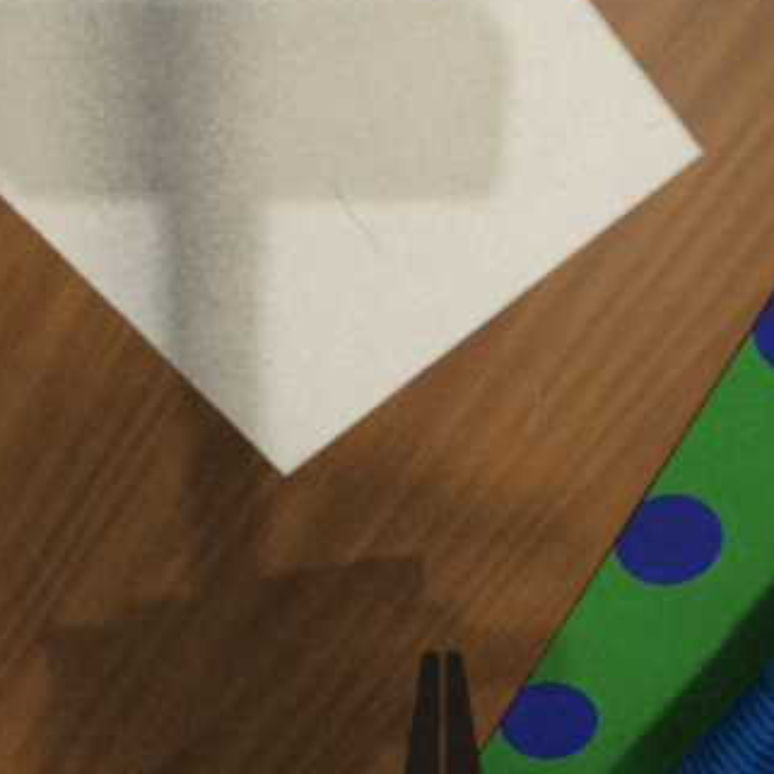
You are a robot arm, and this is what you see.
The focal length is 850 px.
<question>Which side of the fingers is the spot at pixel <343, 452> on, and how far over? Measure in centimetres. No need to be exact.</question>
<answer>left 2</answer>
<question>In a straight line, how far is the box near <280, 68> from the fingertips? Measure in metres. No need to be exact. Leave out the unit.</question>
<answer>0.10</answer>
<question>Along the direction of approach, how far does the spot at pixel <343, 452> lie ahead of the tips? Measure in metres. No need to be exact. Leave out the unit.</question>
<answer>0.03</answer>
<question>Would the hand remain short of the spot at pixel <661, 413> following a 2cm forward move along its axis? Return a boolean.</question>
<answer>True</answer>
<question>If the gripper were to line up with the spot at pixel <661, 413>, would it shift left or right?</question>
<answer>right</answer>
